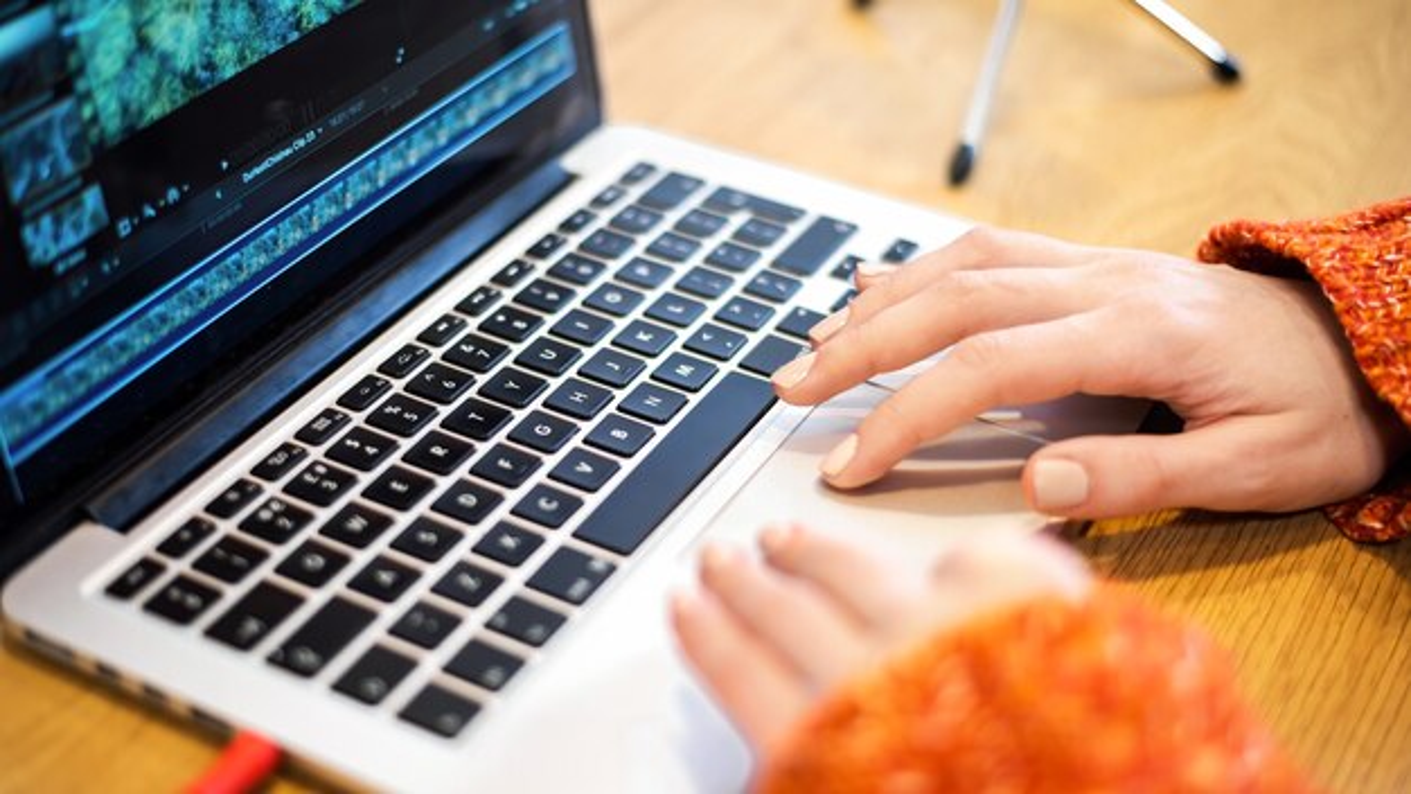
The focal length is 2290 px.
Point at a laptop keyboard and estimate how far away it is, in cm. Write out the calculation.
Location: (506, 454)
Opposite edges: (242, 650), (823, 217)
Span in the image = sqrt((823 - 242)**2 + (650 - 217)**2) = 725 px
Physical span ~ 23.3 cm
Distance = focal length * physical span / span in the image = 2290 * 23.3 / 725 = 73.6 cm
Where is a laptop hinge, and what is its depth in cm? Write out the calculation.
Location: (323, 348)
Opposite edges: (93, 519), (557, 163)
Span in the image = sqrt((557 - 93)**2 + (519 - 163)**2) = 585 px
Physical span ~ 19.8 cm
Distance = focal length * physical span / span in the image = 2290 * 19.8 / 585 = 77.5 cm
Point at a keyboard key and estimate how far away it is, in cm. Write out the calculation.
Location: (677, 463)
Opposite edges: (593, 544), (760, 380)
Span in the image = sqrt((760 - 593)**2 + (544 - 380)**2) = 234 px
Physical span ~ 7.6 cm
Distance = focal length * physical span / span in the image = 2290 * 7.6 / 234 = 74.4 cm
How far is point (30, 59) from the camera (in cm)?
66.4
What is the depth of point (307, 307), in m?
0.786
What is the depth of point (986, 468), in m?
0.742
